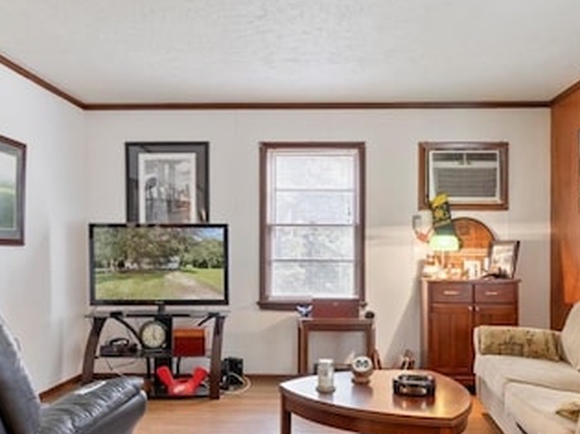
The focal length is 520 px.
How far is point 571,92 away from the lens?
14.6 feet

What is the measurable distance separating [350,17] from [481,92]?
6.40 feet

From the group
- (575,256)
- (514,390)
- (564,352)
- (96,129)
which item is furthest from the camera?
(96,129)

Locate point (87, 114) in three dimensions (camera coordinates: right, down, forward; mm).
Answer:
(-1891, -924, 5129)

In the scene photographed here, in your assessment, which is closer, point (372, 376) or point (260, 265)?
point (372, 376)

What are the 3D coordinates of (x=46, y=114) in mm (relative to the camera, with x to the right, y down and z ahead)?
(-1983, -806, 4487)

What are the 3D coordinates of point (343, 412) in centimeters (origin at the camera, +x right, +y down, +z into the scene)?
(25, 93, 236)

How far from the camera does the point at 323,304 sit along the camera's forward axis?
4.47m

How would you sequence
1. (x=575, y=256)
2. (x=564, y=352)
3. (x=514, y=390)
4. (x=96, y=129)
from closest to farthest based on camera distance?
(x=514, y=390) < (x=564, y=352) < (x=575, y=256) < (x=96, y=129)

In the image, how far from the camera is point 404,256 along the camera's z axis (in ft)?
15.8

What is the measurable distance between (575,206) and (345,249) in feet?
6.49

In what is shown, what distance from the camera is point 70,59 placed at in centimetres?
397

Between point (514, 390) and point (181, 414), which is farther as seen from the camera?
point (181, 414)

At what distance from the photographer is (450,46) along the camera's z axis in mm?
3614

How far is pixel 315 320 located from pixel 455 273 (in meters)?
1.34

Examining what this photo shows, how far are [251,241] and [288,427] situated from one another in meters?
2.42

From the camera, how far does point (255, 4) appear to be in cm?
305

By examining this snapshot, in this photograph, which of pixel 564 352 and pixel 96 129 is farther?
pixel 96 129

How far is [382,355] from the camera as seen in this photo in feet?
15.6

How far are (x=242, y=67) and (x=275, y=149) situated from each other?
111 centimetres

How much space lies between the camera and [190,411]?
3.85m

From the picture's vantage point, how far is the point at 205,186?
4975 mm

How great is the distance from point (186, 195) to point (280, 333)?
1.56 meters
